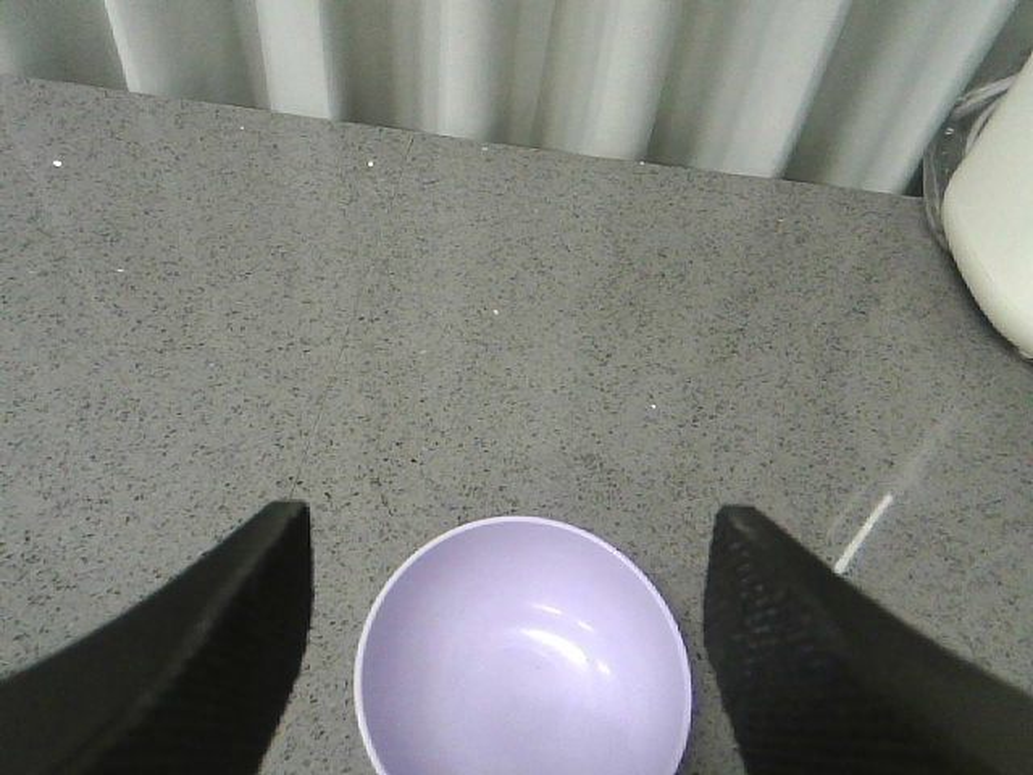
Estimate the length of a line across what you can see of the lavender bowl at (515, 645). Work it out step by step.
True size ≈ 12.9 cm
Edges: (359, 645), (683, 645)
Apparent size = 683 - 359 = 324 px
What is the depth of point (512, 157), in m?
0.650
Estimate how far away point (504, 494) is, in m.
0.435
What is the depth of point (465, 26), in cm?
59.3
